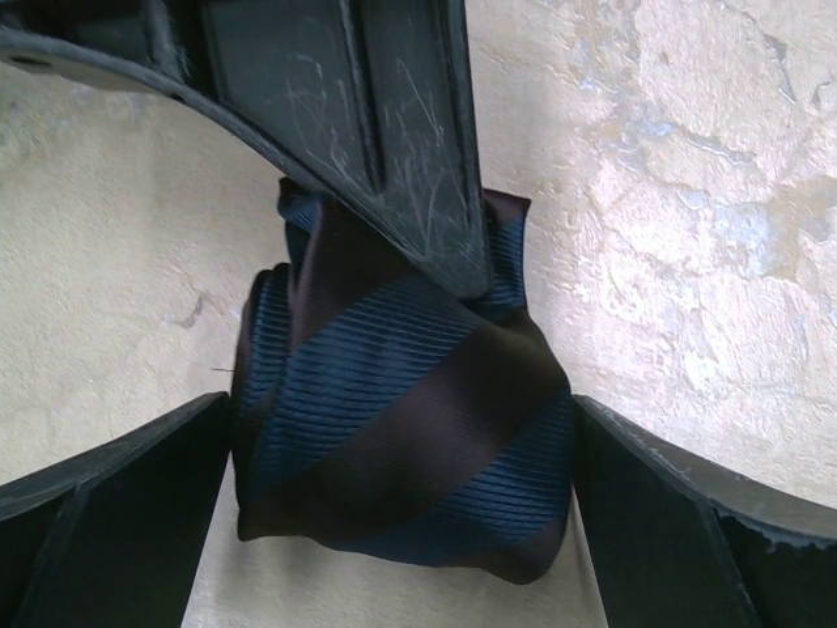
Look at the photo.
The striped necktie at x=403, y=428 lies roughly 37 millimetres from the fingertips.
